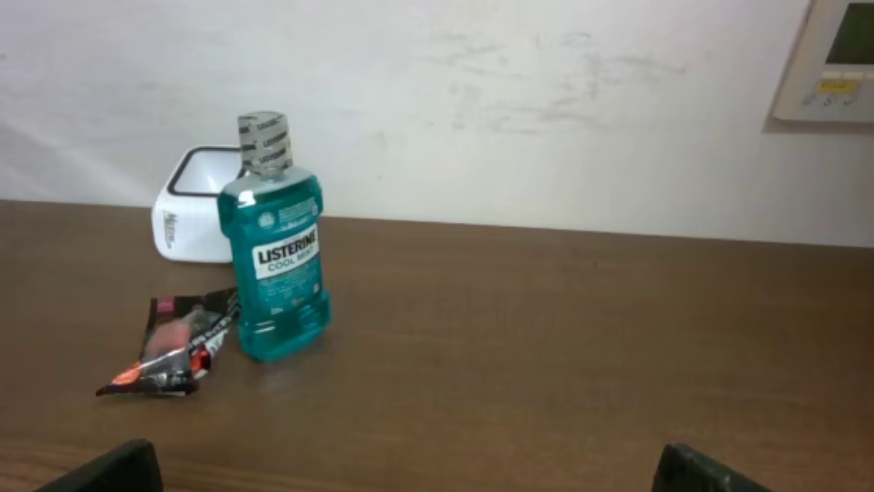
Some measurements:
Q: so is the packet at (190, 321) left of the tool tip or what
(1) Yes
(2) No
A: (1) Yes
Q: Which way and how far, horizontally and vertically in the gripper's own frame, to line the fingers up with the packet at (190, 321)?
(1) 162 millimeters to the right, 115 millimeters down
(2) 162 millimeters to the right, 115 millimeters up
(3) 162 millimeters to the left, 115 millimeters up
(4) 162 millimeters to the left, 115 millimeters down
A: (4) 162 millimeters to the left, 115 millimeters down
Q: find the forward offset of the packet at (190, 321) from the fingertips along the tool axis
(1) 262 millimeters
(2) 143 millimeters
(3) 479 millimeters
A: (1) 262 millimeters
